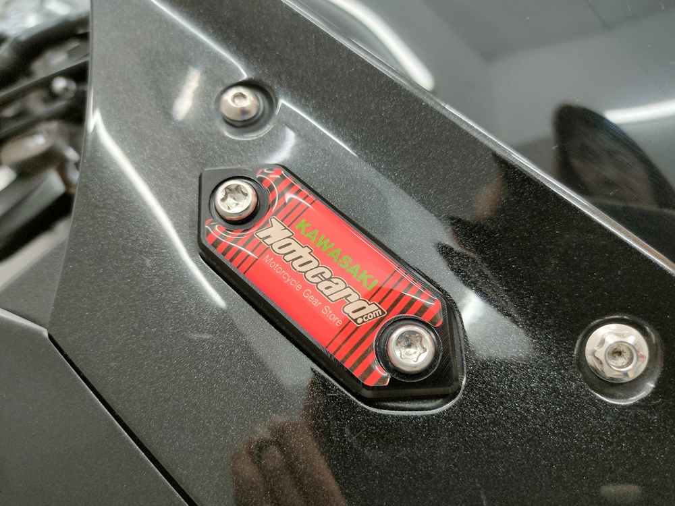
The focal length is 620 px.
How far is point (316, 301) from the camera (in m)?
0.135
